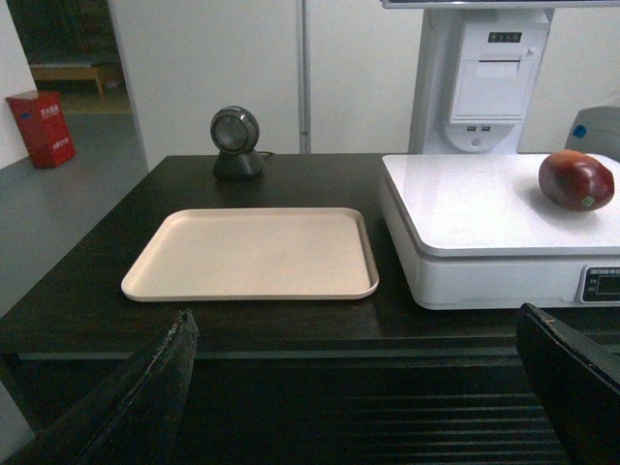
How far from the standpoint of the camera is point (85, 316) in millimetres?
425

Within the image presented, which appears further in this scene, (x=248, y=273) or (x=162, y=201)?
(x=162, y=201)

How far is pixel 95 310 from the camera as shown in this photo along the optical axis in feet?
1.419

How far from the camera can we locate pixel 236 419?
0.433 meters

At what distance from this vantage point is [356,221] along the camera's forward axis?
1.955ft

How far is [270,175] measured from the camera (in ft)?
2.556

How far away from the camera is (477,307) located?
0.396m

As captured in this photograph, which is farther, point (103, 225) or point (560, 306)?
point (103, 225)

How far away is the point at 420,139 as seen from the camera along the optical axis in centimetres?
68.5

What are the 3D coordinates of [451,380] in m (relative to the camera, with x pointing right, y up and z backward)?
(0.142, -0.152, -0.415)

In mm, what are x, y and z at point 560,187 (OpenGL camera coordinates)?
(259, 55, -415)

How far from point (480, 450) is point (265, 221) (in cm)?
42.1

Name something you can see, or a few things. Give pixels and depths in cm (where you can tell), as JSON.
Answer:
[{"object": "scale", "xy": [465, 207]}, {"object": "mango", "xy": [576, 180], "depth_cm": 40.2}]

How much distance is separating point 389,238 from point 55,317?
422mm

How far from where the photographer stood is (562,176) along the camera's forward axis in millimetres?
415

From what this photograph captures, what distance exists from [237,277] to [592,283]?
0.381m

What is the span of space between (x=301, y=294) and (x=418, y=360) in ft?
0.467

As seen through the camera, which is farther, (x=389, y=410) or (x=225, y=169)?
(x=225, y=169)
